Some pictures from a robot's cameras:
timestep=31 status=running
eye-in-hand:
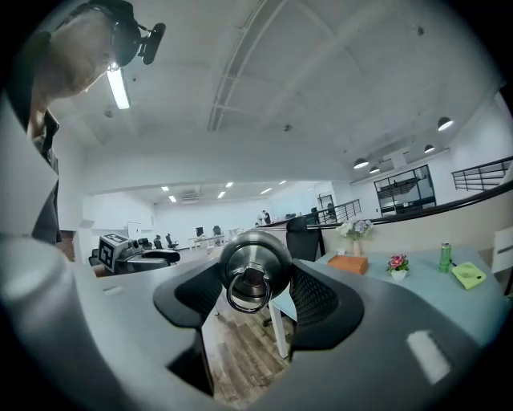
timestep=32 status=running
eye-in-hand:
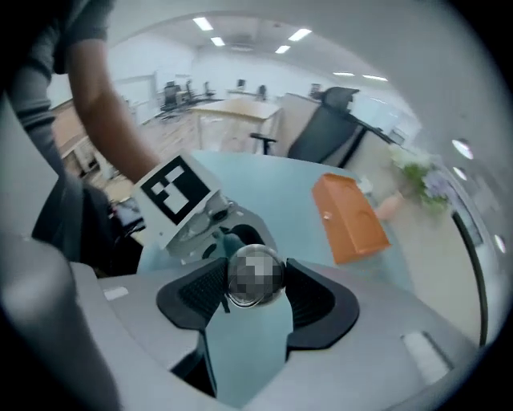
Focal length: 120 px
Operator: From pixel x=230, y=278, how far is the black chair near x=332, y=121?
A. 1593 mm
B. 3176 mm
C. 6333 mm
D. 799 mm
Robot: D. 799 mm
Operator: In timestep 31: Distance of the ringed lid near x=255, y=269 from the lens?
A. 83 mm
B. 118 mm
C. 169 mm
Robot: A. 83 mm
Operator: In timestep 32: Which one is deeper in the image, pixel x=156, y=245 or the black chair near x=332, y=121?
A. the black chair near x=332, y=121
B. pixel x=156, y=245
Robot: A. the black chair near x=332, y=121
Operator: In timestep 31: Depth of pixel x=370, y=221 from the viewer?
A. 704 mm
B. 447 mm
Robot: A. 704 mm
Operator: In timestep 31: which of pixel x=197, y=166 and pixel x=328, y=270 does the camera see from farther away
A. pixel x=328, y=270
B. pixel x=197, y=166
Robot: B. pixel x=197, y=166
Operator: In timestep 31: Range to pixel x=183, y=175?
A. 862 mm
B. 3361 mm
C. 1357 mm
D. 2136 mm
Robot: D. 2136 mm
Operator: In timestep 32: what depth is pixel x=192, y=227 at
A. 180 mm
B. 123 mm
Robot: B. 123 mm
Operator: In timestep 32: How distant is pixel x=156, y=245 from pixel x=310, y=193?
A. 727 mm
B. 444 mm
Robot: B. 444 mm
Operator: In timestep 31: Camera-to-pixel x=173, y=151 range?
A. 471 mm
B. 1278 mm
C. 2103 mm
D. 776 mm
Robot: C. 2103 mm
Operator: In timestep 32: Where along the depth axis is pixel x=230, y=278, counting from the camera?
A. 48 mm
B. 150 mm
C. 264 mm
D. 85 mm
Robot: D. 85 mm
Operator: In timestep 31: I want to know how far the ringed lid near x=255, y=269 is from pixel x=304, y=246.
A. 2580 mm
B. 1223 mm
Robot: B. 1223 mm
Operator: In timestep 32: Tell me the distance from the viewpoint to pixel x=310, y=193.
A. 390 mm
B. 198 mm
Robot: A. 390 mm
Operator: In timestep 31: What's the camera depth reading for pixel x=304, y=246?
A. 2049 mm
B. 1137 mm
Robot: B. 1137 mm
